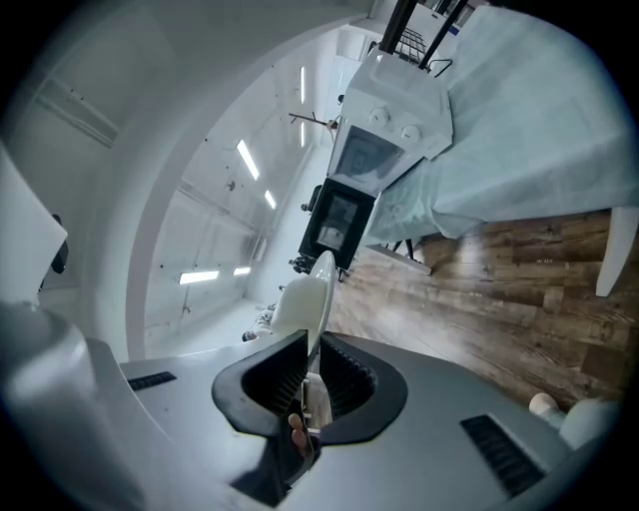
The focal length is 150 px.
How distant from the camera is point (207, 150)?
7.535 ft

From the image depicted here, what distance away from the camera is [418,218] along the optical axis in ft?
1.041

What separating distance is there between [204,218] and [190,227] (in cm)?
43.4

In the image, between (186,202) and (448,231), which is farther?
(186,202)

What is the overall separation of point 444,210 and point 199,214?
13.087ft

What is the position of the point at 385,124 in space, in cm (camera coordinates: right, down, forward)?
(13.9, -26.7, 23.5)

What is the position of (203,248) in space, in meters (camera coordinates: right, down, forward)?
(-2.888, -0.170, 3.256)

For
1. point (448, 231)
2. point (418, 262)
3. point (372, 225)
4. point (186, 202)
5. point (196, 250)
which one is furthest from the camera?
point (196, 250)

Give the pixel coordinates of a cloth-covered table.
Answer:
[519,140]

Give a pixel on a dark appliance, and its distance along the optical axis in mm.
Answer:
[339, 220], 648 mm

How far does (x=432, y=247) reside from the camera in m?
1.122

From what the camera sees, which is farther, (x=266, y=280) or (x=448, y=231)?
(x=266, y=280)

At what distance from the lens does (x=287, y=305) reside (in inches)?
5.33

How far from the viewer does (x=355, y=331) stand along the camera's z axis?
1908 millimetres

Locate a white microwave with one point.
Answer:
[384, 150]

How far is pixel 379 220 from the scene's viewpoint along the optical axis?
21.60 inches

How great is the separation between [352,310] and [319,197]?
209.4 centimetres

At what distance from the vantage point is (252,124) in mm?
2881

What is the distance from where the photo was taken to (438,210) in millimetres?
255

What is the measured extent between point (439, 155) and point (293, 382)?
476mm
